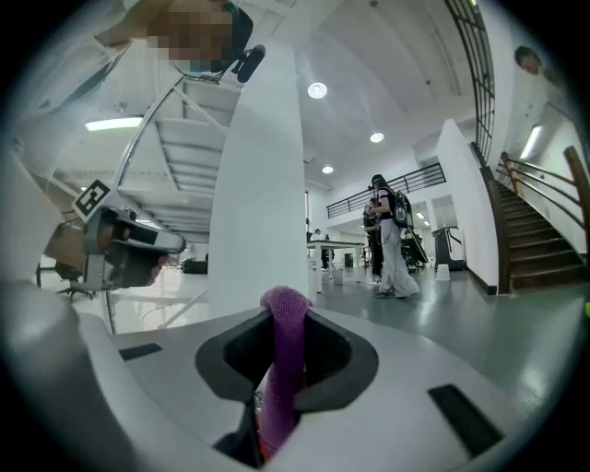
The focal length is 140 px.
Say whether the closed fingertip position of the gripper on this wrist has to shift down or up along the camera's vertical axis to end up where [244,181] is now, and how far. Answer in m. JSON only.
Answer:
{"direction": "up", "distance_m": 0.191}

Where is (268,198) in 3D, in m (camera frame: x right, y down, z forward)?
(-0.064, -0.098, 0.352)

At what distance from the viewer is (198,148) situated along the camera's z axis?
27.08 inches

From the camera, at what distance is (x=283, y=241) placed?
0.355m

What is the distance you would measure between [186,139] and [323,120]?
477.5 centimetres

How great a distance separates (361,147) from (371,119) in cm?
129.1

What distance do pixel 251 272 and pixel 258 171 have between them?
0.855 ft

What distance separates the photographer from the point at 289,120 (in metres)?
0.435

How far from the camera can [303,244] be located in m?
0.385

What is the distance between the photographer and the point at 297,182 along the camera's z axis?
0.406 metres

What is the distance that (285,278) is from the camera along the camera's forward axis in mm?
342

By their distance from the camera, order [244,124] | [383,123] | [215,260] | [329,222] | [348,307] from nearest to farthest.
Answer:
1. [215,260]
2. [244,124]
3. [348,307]
4. [383,123]
5. [329,222]

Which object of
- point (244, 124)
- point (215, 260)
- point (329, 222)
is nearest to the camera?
point (215, 260)

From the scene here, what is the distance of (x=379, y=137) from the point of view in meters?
4.022

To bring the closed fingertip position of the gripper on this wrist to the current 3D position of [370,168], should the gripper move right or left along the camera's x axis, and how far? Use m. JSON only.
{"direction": "right", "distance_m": 3.470}

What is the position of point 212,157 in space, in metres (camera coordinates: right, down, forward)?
(-0.543, -0.532, 0.784)

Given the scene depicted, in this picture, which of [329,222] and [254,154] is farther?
[329,222]

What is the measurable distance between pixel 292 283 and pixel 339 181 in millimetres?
7611

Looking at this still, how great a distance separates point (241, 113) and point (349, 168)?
7.149 meters

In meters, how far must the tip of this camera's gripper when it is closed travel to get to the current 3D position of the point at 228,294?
0.224

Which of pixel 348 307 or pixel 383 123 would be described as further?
pixel 383 123

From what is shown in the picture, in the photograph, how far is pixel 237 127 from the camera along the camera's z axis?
328mm

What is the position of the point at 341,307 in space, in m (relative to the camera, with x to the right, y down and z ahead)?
(0.479, 0.708, 1.258)

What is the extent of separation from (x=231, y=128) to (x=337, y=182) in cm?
758.3

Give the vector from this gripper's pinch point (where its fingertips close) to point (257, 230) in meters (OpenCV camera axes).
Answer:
(-0.078, -0.068, 0.219)

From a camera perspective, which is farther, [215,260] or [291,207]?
[291,207]

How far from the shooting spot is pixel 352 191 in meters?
6.220
